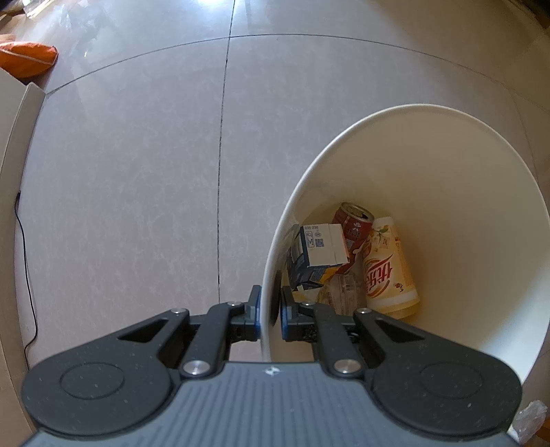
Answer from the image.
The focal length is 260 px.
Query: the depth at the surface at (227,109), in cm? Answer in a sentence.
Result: The depth at the surface at (227,109) is 39.7 centimetres.
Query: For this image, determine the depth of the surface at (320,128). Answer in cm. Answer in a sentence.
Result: The distance from the camera to the surface at (320,128) is 39.9 centimetres.
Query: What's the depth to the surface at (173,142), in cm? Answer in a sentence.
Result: The surface at (173,142) appears at a camera distance of 38.9 centimetres.
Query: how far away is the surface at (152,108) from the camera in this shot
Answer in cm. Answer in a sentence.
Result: As far as I can tell, the surface at (152,108) is 39.4 centimetres from the camera.
